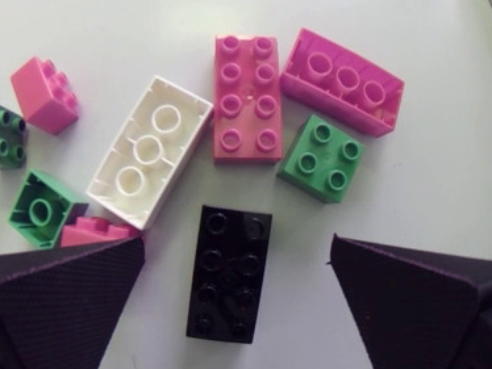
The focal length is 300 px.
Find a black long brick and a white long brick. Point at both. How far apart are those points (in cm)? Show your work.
Black long brick: at (228, 275), depth ~ 12.3 cm
White long brick: at (150, 151), depth ~ 13.0 cm
Offset in the image plane ~ 6.4 cm
Depth offset = 13.0 - 12.3 = 0.7 cm
Straight-line distance = sqrt(offset in the image plane**2 + depth offset**2) = sqrt(6.4**2 + 0.7**2) = 6.4 cm
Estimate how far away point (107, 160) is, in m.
0.125
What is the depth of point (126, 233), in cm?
11.8
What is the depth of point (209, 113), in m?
0.130
